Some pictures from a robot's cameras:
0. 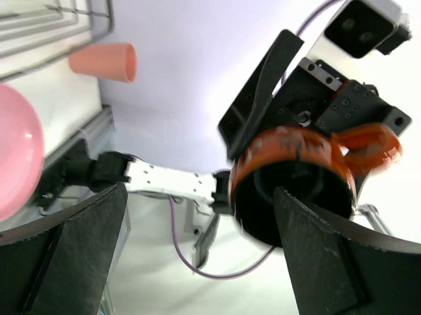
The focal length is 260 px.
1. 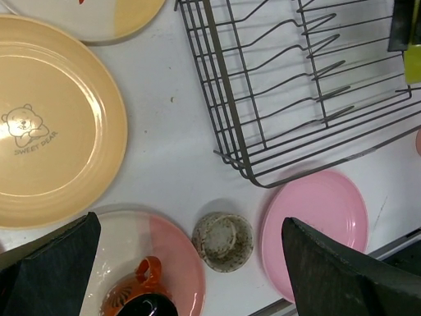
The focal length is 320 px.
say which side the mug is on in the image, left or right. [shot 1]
left
